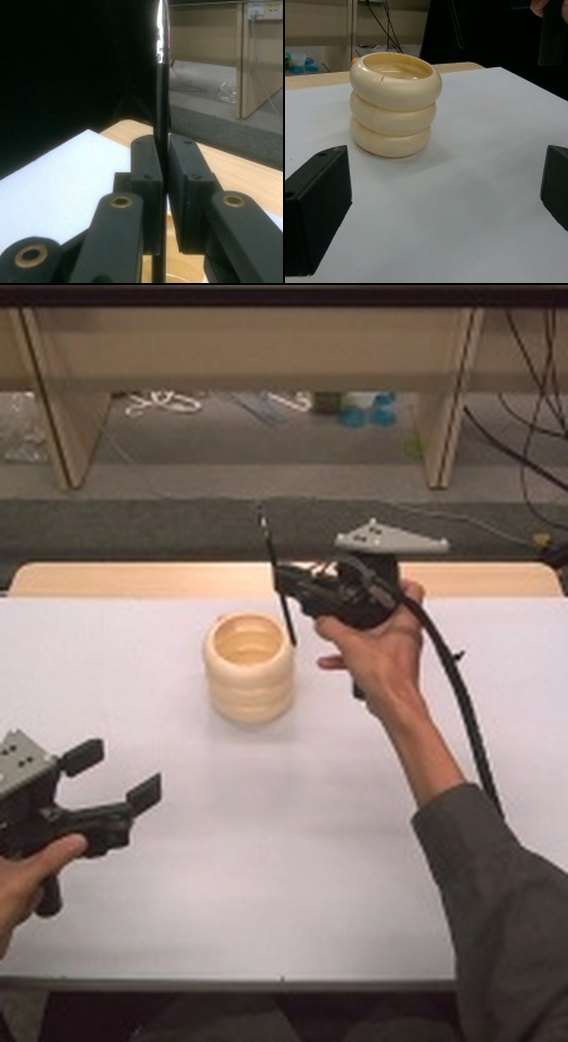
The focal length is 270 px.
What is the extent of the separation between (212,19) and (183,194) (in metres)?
1.757

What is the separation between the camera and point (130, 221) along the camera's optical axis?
0.062 m

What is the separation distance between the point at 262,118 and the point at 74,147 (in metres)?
1.569

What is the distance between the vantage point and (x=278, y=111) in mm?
1828

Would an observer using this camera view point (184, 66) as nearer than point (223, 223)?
No

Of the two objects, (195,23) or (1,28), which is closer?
(1,28)

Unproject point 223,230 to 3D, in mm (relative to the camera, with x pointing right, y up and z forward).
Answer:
(18, -20, 61)

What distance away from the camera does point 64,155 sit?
49.9 centimetres

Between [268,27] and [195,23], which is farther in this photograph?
[195,23]

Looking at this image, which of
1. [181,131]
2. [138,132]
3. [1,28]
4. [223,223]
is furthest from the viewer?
[181,131]

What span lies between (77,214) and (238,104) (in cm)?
161.7

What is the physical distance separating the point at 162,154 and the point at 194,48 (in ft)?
6.103

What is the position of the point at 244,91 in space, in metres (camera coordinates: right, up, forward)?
(0.638, 0.312, 1.703)

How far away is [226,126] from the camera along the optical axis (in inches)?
71.00

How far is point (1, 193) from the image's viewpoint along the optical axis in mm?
435

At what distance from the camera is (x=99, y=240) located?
0.180 ft

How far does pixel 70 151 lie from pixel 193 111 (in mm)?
1593

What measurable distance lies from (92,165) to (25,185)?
112 millimetres

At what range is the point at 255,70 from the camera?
169.7cm

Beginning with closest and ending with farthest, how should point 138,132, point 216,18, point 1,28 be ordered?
point 138,132 < point 1,28 < point 216,18

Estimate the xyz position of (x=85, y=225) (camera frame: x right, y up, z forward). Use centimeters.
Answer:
(-7.1, -10.8, 35.0)

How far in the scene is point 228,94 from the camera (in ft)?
6.998

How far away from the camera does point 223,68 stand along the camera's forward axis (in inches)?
102.26
